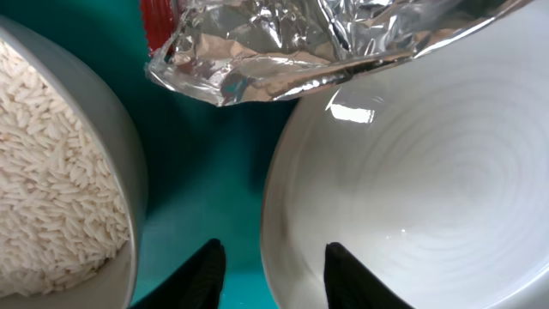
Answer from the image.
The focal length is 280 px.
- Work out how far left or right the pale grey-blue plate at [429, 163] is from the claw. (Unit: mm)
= 69 to the right
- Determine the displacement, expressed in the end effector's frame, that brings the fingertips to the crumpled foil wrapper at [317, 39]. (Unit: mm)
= 13 to the right; 67 up; 12 forward
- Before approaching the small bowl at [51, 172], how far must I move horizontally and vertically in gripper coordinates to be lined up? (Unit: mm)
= 78 to the left; 24 up
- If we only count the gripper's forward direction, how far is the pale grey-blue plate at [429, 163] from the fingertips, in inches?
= 1.5
